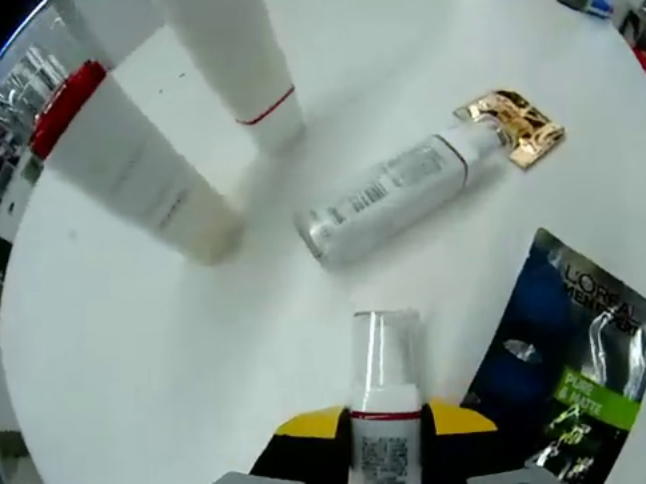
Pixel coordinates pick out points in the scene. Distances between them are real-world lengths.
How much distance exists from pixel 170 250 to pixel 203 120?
121mm

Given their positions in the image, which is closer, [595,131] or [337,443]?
[337,443]

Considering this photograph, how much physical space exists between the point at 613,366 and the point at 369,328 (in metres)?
0.136

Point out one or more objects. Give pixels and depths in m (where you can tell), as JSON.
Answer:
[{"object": "white table", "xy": [138, 368]}, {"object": "white pump bottle", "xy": [385, 195], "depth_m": 0.116}, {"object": "small white bottle", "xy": [385, 468], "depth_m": 0.075}, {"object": "red cap", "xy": [67, 108]}]

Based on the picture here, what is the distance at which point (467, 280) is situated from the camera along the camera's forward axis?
0.120m

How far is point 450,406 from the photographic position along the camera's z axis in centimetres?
8.5

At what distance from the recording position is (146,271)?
172 millimetres

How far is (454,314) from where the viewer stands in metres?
0.116

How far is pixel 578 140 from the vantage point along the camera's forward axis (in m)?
0.135

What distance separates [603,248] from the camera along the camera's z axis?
4.10 inches

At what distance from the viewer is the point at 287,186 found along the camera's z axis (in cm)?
16.5

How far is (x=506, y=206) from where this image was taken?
5.08 inches

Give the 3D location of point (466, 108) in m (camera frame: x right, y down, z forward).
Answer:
(0.091, -0.094, 0.159)

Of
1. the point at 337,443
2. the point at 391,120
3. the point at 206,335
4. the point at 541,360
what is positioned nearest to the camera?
the point at 337,443

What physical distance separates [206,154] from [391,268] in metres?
0.163

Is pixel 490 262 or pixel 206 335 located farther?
pixel 206 335

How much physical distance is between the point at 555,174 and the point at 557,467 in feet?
0.567

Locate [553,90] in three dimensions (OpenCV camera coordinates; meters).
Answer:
(0.186, -0.145, 0.158)
